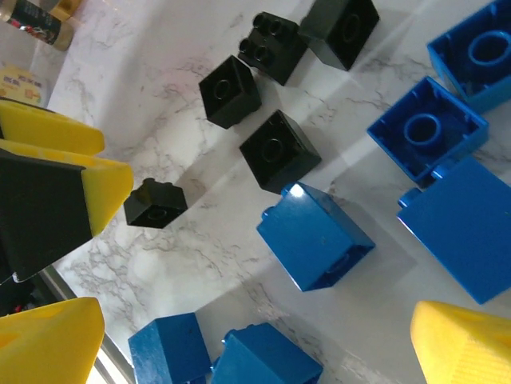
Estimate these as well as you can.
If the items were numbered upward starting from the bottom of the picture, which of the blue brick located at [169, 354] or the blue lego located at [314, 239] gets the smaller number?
The blue brick
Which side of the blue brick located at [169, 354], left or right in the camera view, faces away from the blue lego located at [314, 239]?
Left
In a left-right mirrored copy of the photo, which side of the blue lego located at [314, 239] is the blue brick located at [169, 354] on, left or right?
Right
